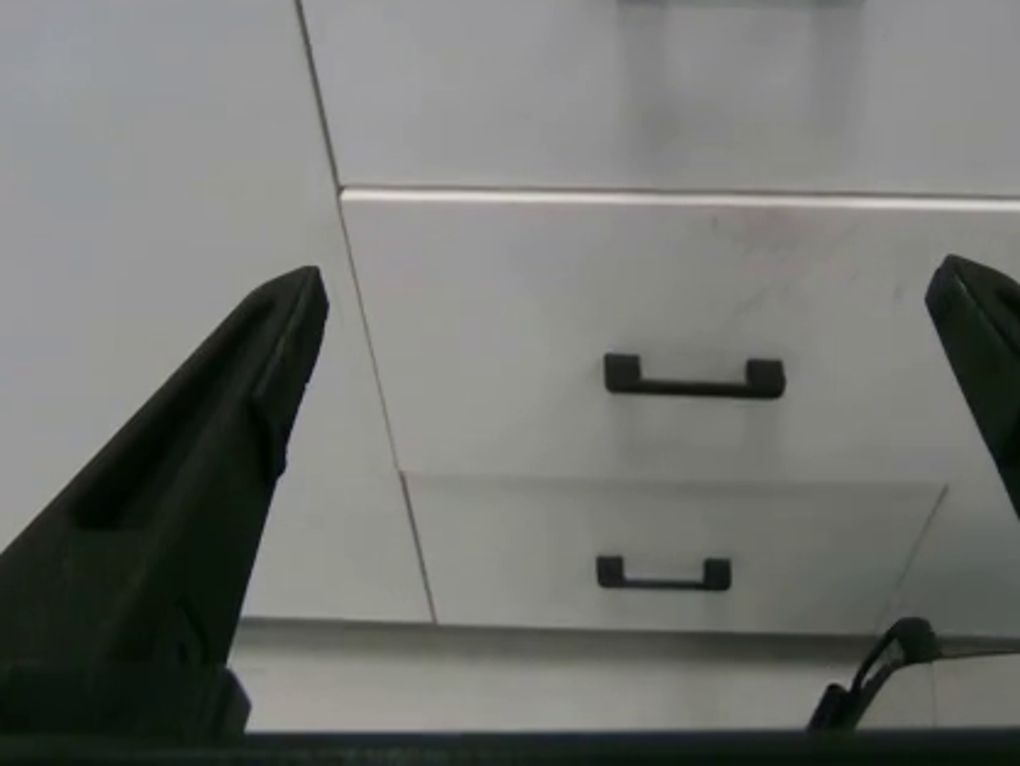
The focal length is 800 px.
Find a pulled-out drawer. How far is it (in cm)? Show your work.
Pixel: (555, 554)
Endpoints: (422, 552), (905, 559)
Span in the image = sqrt((905 - 422)**2 + (559 - 552)**2) = 483 px
Actual span ~ 35.6 cm
Distance = focal length * actual span / span in the image = 800 * 35.6 / 483 = 59.0 cm
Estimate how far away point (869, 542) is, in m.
0.569
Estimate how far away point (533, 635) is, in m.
0.736
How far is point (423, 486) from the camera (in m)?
0.538
